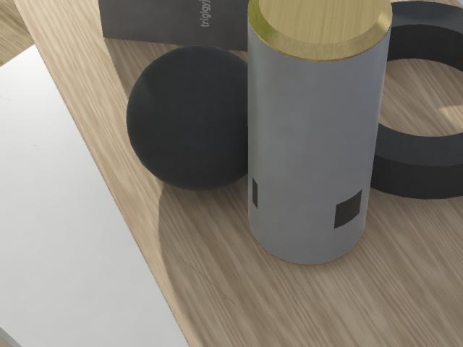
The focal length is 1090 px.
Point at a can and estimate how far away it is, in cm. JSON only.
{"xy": [313, 122], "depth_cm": 41.0}
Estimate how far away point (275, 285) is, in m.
0.480
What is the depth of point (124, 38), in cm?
58.0
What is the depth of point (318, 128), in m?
0.412
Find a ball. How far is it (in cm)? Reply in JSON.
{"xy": [192, 118], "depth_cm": 46.5}
